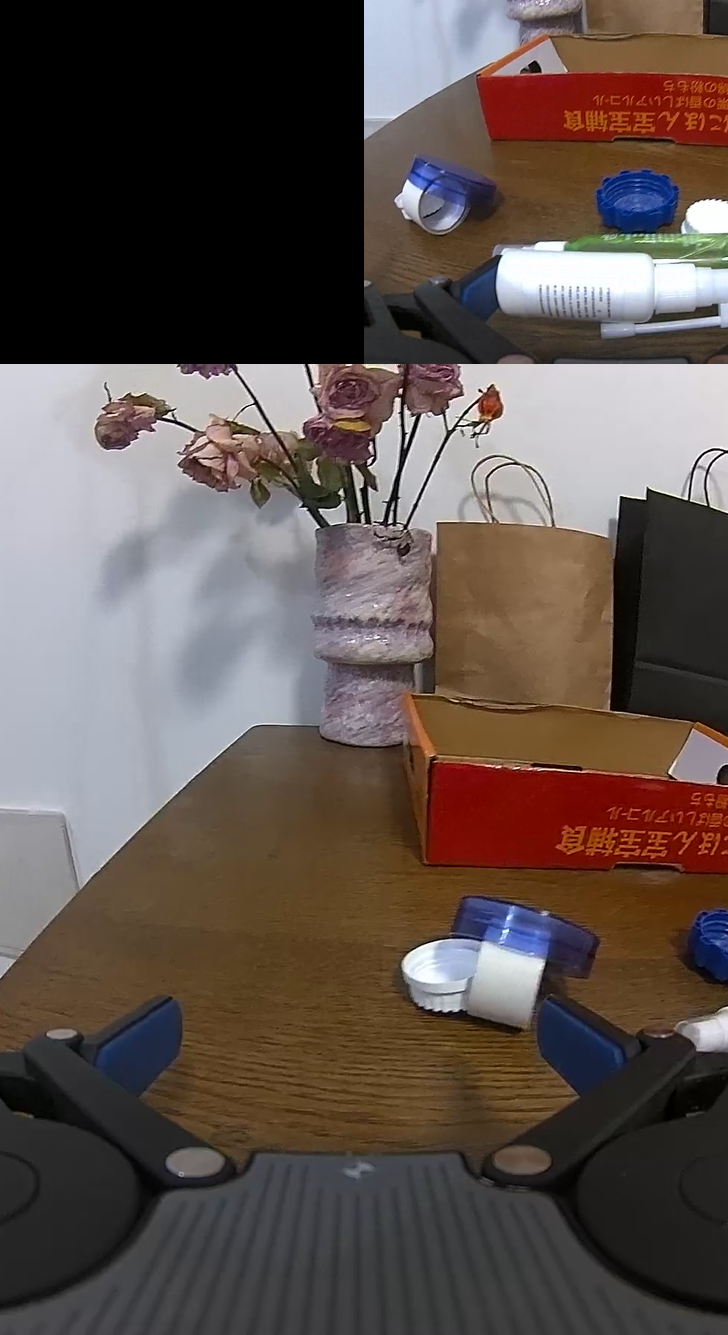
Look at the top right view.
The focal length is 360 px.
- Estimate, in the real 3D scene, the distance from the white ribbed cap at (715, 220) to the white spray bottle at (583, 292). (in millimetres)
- about 121 millimetres
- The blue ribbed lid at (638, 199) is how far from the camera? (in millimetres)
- about 235 millimetres
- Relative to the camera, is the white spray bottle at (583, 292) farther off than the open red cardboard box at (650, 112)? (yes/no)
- no
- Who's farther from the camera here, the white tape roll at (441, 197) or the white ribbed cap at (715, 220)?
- the white tape roll
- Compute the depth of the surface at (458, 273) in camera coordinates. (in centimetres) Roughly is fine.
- about 22 centimetres
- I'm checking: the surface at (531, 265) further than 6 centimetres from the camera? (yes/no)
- yes
